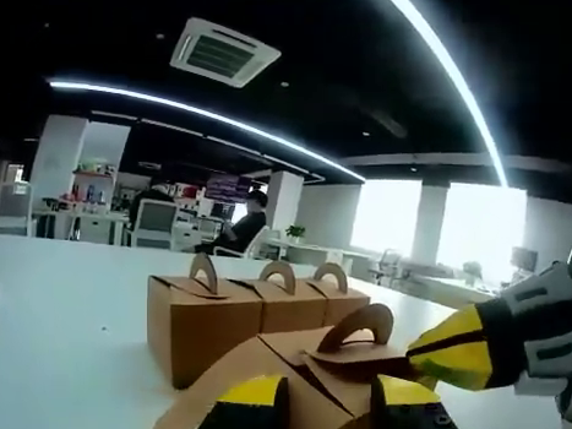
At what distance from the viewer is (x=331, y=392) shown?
10.1 centimetres

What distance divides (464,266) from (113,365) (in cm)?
345.7

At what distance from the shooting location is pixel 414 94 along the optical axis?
95.99 inches

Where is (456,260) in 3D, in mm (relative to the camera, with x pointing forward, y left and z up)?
(3635, -2857, -682)

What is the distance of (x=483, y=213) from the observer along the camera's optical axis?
3.440 m

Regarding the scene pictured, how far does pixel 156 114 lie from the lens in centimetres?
407.2

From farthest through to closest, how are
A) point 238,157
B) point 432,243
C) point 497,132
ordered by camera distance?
point 238,157
point 432,243
point 497,132

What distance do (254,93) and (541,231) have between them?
15.702 ft

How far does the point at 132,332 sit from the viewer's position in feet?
0.861

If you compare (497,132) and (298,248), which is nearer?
(497,132)

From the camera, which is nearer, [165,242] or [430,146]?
[165,242]

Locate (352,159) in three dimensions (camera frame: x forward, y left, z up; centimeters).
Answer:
(483.4, -124.1, 108.2)

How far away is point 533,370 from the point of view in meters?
0.063

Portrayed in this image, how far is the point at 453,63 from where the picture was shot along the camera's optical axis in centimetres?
145.6

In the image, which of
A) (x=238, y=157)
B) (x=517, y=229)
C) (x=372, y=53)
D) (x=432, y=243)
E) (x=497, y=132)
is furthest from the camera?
(x=238, y=157)

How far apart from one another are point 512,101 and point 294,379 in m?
2.996

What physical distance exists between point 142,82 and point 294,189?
3988 mm

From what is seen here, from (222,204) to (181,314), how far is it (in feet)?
10.683

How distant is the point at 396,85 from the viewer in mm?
2385

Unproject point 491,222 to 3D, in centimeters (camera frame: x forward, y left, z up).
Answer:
(330.5, -336.4, 2.8)

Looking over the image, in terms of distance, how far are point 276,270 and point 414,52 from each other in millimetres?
2429

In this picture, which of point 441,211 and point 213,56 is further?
point 441,211

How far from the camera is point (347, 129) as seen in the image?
3762 mm
